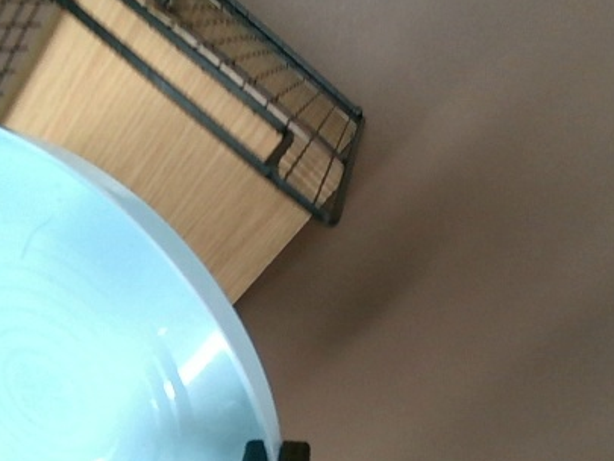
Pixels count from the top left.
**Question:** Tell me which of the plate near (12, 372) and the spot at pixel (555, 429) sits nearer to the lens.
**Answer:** The plate near (12, 372).

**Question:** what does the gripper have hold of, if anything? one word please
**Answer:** plate

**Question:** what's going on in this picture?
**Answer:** a shiny, pale blue round dish is held up close to the camera, with a wooden surface and a dark wire mesh rack behind it and a plain brownish area to the right.

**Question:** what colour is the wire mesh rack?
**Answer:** dark grey or black

